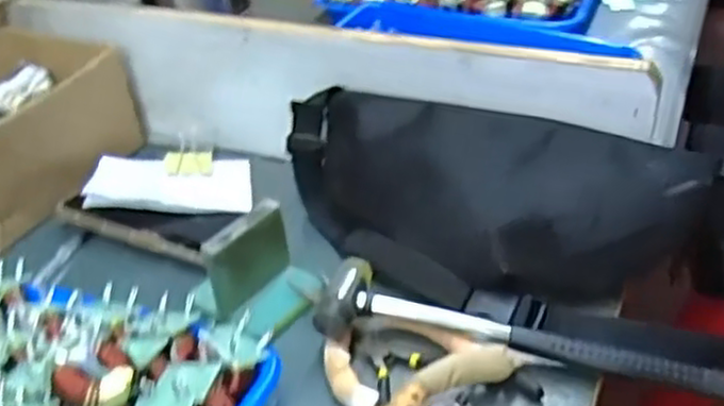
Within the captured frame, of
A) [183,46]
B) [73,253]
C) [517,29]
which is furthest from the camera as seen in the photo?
[517,29]

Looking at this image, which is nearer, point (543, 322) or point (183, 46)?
point (543, 322)

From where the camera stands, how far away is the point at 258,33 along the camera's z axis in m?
0.627

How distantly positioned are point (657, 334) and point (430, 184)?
17.8 centimetres

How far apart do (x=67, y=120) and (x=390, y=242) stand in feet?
0.983

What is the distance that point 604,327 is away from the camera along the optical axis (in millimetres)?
474

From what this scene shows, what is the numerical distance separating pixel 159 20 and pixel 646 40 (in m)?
0.527

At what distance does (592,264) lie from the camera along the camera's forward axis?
498 mm

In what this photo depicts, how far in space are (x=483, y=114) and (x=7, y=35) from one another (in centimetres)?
45.9

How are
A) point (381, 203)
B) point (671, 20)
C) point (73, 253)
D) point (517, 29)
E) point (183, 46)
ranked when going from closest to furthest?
point (381, 203) → point (73, 253) → point (183, 46) → point (517, 29) → point (671, 20)

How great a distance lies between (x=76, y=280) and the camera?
1.964 ft

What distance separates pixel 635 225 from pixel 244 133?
0.359 meters

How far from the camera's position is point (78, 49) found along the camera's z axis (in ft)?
2.353

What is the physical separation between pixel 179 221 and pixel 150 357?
0.176 m

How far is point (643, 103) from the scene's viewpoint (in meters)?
0.523

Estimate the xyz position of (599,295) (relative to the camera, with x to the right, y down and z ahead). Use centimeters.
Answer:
(15.6, 6.1, 49.4)

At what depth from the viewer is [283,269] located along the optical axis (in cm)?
54.3

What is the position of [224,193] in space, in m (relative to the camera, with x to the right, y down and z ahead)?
(-0.121, -0.008, 0.667)

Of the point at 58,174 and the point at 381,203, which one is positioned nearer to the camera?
the point at 381,203

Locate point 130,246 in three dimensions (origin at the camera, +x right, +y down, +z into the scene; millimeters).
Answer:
(-180, 34, 591)

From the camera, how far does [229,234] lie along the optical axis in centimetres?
49.1

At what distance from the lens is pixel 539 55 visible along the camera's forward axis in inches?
21.53
